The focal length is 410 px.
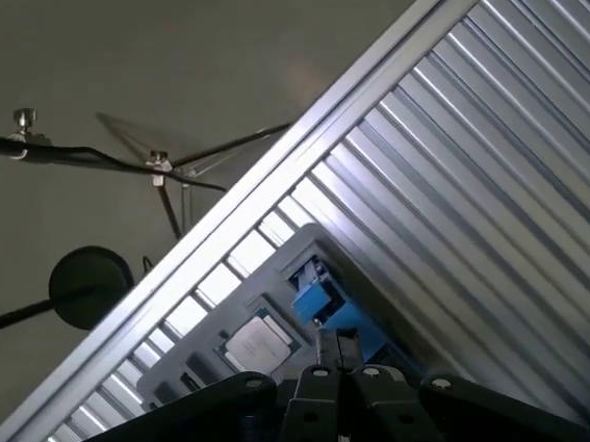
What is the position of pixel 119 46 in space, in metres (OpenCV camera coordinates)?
(-0.496, -0.493, 1.165)

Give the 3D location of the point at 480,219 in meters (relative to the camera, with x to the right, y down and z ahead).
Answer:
(0.154, -0.001, 0.339)

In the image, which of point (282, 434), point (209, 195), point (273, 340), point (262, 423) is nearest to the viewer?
point (282, 434)

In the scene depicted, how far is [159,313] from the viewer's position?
0.354 metres

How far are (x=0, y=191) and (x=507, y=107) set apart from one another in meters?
1.340

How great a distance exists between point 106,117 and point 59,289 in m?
0.511

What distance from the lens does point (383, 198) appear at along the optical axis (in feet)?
1.122

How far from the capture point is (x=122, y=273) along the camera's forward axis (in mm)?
1174

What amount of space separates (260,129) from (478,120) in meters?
0.877

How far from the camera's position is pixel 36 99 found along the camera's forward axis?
1.176 metres

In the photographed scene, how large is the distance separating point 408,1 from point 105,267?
113.9 cm

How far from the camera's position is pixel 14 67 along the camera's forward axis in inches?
46.31

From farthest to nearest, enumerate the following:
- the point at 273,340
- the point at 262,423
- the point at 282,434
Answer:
the point at 273,340
the point at 262,423
the point at 282,434

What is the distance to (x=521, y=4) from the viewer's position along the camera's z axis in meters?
0.335

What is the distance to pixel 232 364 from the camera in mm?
332

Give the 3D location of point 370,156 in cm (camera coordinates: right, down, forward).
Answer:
(6.3, -5.3, 34.2)

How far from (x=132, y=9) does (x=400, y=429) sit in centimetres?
133.5

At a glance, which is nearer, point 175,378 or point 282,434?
point 282,434

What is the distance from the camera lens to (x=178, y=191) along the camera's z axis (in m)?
1.145

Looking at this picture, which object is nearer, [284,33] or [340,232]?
[340,232]

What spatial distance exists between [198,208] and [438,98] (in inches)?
35.23

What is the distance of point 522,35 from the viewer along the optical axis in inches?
13.20

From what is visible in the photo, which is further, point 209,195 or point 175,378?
point 209,195
